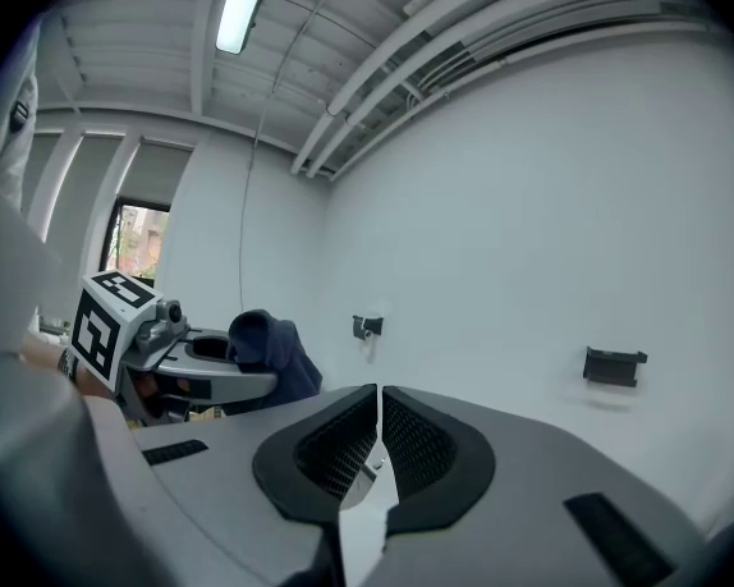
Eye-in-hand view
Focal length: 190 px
1. How far away does the surface at 340,298 sit from the point where this was shot in cm?
Close to 153.5 cm.
2. Estimate depth: the surface at 363,125. Use cm.
Close to 144.5 cm.
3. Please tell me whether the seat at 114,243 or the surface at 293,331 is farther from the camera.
This photo doesn't show any seat.
4. What's the z-distance of the bare white wall at 546,216 from the camera in cm?
The bare white wall at 546,216 sits about 48.9 cm away.
